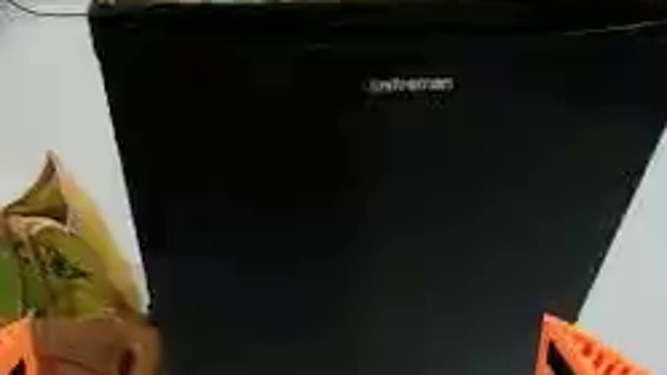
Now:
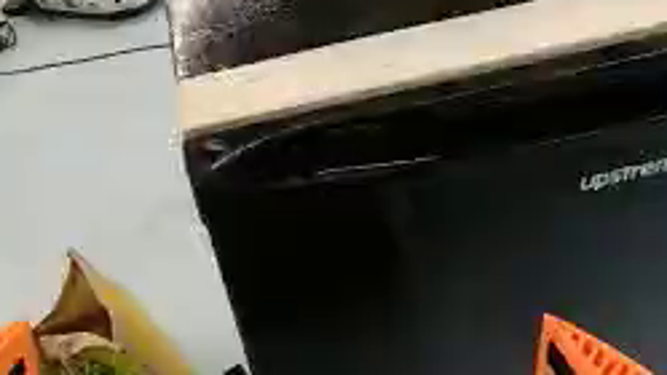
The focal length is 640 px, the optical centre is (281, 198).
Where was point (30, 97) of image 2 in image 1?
[57, 38]
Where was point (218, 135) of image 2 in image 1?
[120, 0]
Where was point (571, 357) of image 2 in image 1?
on the gripper
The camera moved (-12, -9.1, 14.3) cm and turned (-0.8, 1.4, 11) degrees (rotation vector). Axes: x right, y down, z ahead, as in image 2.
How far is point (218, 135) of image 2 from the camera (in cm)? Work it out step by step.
In image 1: (120, 0)
Lens distortion: small
Without the rotation = (120, 0) rotated by (0.8, -1.4, -11) degrees = (66, 25)
Disparity in x = 66 - 218 = -152 px
Pixels from centre = 66 - 281 = -215 px
Depth = (focal length * move right - pixels from centre * move ahead) / disparity = (640 * (-12) - (-215) * 14.3) / (-152) = (-7680 - (-3074.5)) / (-152) = -4605.5 / (-152) = 30.3 cm
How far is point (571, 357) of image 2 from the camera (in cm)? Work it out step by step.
In image 1: it moves with the camera, so can't triangulate
Depth by eye ~ 15.9 cm
